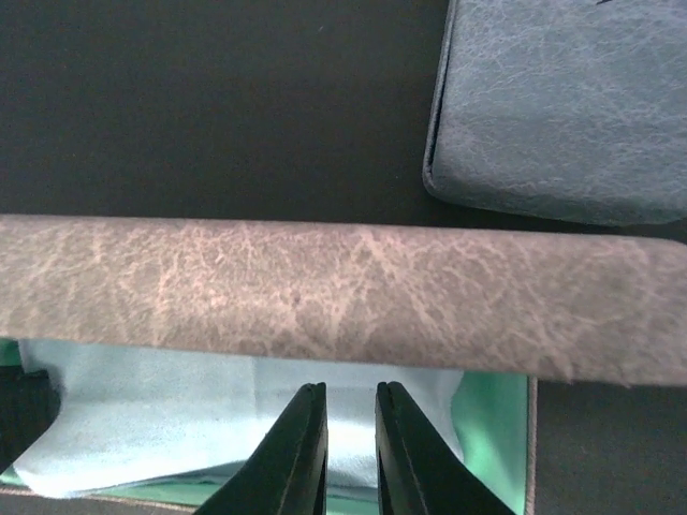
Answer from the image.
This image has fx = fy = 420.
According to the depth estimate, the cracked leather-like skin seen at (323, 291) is 2.0 inches from the camera.
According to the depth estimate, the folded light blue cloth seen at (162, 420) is 4.9 inches from the camera.
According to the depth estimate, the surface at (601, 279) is 1.9 inches from the camera.
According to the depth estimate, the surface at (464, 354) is 1.9 inches from the camera.
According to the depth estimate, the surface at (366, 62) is 5.5 inches from the camera.
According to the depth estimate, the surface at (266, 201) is 5.5 inches from the camera.
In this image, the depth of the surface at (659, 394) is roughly 4.7 inches.
